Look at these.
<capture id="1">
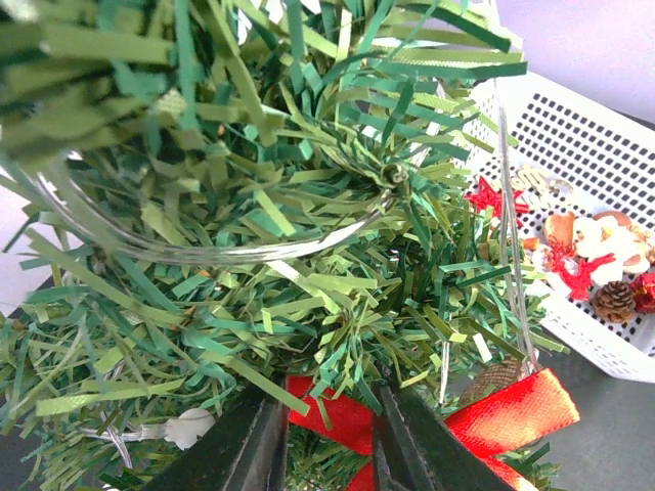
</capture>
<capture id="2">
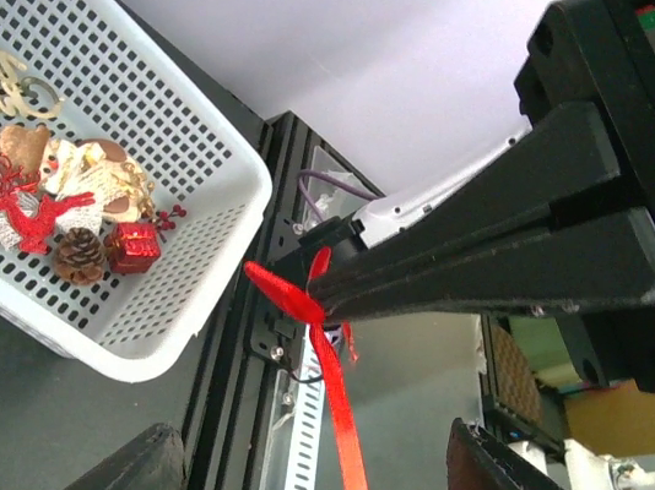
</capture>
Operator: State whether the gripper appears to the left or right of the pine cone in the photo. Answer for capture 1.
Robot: left
